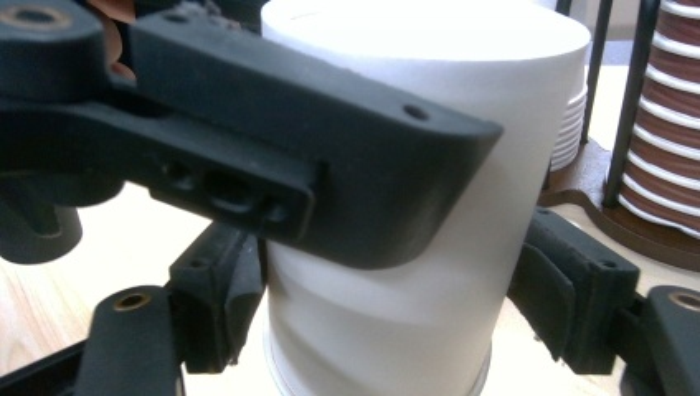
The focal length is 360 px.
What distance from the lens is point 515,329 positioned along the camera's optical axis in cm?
17.0

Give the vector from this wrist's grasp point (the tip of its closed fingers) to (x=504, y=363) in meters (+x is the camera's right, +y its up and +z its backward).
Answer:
(0.060, -0.067, -0.047)

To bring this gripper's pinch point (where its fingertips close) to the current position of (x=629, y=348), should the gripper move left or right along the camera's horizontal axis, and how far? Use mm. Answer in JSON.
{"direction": "right", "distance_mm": 39}

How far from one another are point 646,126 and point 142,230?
1.204 ft

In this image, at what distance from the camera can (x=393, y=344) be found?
7.0 centimetres

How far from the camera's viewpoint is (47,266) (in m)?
0.313

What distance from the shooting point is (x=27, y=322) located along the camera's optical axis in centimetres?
26.0

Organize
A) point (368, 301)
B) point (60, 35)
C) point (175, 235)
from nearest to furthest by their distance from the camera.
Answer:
1. point (60, 35)
2. point (368, 301)
3. point (175, 235)

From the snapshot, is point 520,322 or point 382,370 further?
point 520,322

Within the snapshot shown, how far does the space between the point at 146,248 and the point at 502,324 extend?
27.5 centimetres

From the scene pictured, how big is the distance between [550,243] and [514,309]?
0.125 metres

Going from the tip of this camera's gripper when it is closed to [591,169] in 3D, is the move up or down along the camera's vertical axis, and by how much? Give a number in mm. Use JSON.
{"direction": "up", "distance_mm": 25}

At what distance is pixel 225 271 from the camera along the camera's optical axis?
0.065 meters

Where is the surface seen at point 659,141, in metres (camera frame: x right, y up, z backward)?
(0.141, 0.026, -0.162)

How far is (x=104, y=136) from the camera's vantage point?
0.047m

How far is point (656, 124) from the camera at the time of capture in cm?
16.2

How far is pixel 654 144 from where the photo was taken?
165 millimetres

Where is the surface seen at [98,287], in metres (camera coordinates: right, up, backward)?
(-0.191, -0.069, -0.271)

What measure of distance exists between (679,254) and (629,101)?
3.07 inches

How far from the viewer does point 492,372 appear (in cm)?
15.8

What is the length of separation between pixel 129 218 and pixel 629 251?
0.393 metres

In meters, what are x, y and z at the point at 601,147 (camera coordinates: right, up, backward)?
(0.174, 0.035, -0.245)

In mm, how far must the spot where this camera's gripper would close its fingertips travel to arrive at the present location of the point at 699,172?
151

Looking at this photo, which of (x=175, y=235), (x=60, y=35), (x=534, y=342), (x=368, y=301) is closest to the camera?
(x=60, y=35)

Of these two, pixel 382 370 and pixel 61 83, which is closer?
pixel 61 83

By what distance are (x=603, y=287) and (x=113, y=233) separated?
37.6 centimetres

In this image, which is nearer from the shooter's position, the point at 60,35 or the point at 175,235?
the point at 60,35
